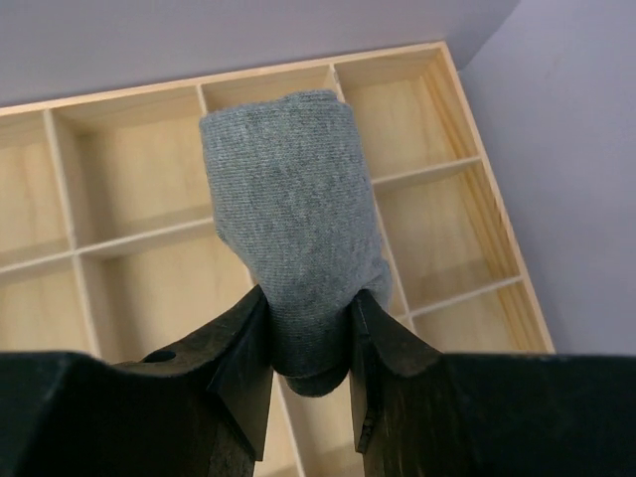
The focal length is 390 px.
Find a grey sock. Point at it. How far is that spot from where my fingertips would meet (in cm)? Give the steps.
Where the fingertips would meet: at (312, 285), depth ~ 14.9 cm
Grey sock: at (290, 184), depth ~ 10.7 cm
Ahead = object depth - fingertip depth = 10.7 - 14.9 = -4.2 cm
Right of the fingertips ~ -0.4 cm
Down from the fingertips ~ -3.3 cm
Straight-line distance = sqrt(ahead**2 + right**2 + down**2) = sqrt((-4.2)**2 + (-0.4)**2 + (-3.3)**2) = 5.4 cm
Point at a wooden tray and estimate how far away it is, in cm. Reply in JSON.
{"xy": [115, 265], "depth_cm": 30.6}
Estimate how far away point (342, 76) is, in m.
0.350
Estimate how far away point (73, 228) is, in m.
0.267
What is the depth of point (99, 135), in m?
0.316
